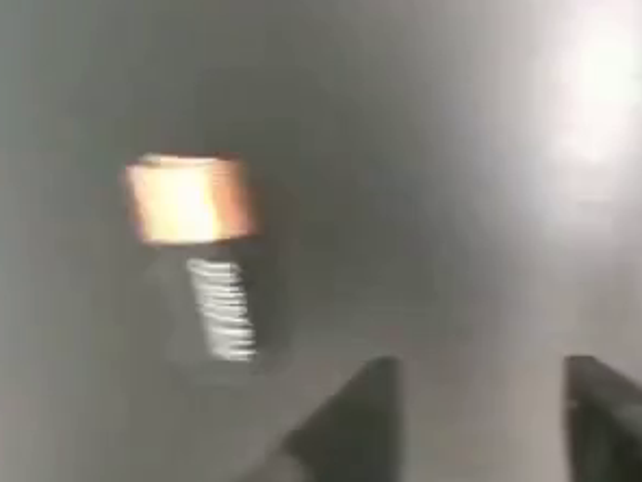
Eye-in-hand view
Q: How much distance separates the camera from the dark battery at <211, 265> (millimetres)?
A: Somewhere near 175 mm.
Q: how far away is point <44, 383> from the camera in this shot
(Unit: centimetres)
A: It's 18.3 cm away.
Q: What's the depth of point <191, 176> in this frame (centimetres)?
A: The depth is 16.9 cm.
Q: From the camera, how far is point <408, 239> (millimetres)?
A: That's 169 mm.
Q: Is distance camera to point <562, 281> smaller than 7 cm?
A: no
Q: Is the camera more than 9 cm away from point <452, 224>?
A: yes
